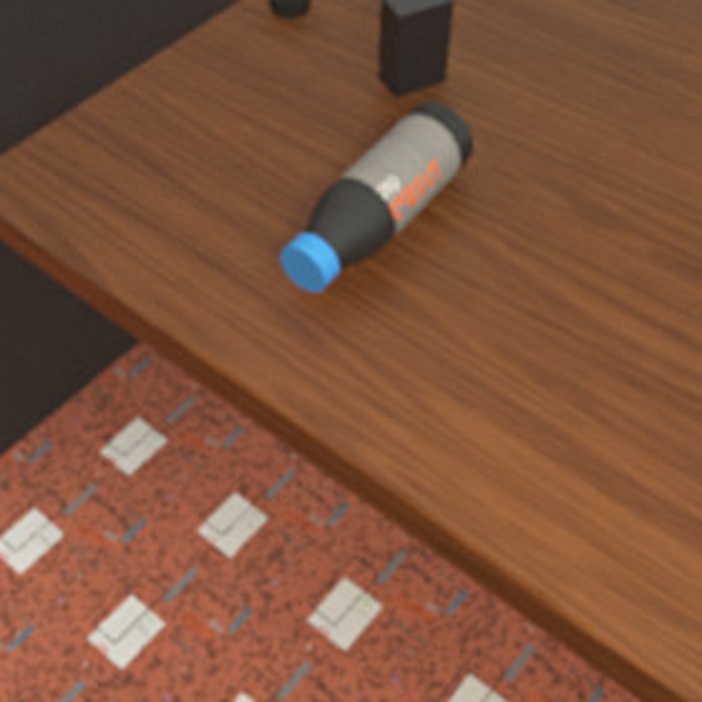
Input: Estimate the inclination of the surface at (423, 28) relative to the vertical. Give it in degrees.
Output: 0 deg
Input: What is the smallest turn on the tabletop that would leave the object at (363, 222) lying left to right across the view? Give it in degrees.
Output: 54 deg
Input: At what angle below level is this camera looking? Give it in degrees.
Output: 52 deg
